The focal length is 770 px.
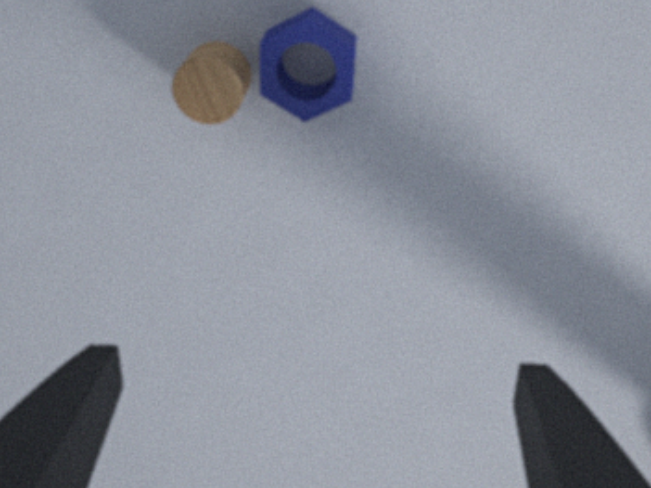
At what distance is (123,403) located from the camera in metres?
0.437

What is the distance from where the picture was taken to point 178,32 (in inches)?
12.83

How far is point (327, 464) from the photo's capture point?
1.471 feet

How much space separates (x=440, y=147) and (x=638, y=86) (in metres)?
0.088

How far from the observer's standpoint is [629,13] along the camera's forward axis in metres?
0.307

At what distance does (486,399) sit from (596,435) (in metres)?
0.296

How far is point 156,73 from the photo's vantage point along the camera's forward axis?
0.336 m

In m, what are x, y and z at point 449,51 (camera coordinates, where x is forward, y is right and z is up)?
(0.321, 0.053, 0.082)

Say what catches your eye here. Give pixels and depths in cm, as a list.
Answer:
- cylinder [212, 82]: 31.0 cm
- nut [297, 91]: 32.3 cm

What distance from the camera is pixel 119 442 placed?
0.452m

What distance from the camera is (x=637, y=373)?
0.399 meters

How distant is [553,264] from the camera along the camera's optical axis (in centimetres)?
37.0

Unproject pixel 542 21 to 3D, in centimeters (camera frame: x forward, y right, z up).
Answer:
(31.1, 9.0, 9.2)
